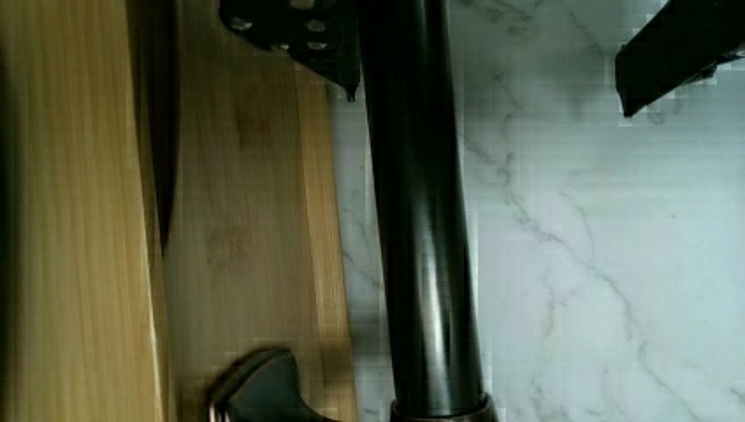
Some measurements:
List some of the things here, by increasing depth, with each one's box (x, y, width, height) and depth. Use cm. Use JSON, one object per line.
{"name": "light wooden box", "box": [0, 0, 357, 422], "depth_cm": 11.1}
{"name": "shiny black metal tube", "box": [360, 0, 127, 418], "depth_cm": 12.7}

